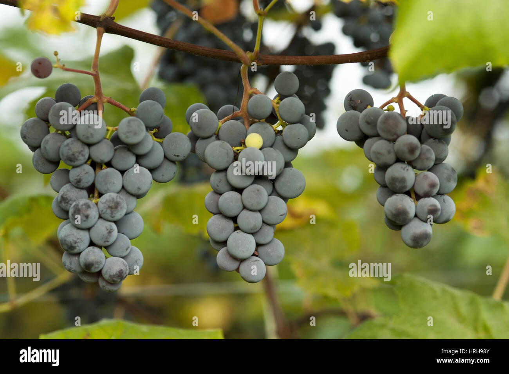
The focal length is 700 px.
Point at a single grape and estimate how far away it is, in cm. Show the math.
Pixel: (73, 239)
Endpoints: (58, 233), (88, 244)
Apparent size = sqrt((88 - 58)**2 + (244 - 233)**2) = 32 px
Physical size ~ 1.6 cm
Depth = focal length * physical size / apparent size = 700 * 1.6 / 32 = 35.0 cm
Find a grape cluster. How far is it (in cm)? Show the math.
Pixel: (101, 177)
Endpoints: (91, 96), (106, 290)
Apparent size = sqrt((106 - 91)**2 + (290 - 96)**2) = 195 px
Physical size ~ 9.9 cm
Depth = focal length * physical size / apparent size = 700 * 9.9 / 195 = 35.5 cm
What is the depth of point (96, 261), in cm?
34.6
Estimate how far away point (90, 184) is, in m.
0.358
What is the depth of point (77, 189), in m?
0.354
